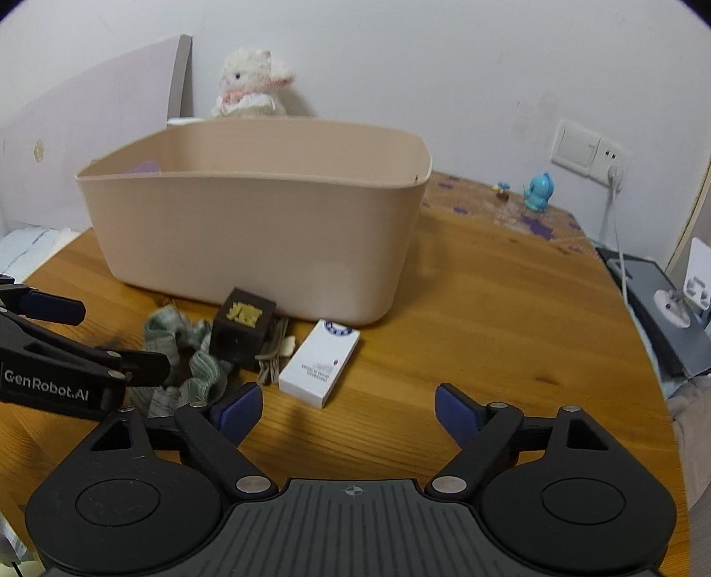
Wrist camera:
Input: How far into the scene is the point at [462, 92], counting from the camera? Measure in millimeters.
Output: 478
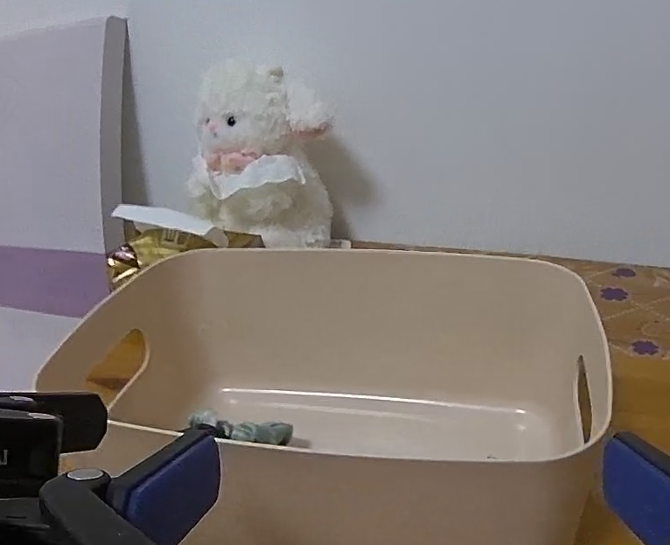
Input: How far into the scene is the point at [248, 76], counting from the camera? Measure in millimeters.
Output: 645
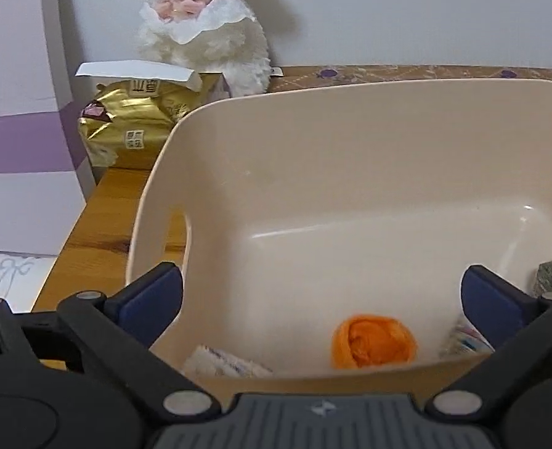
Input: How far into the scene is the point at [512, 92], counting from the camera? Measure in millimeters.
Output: 295
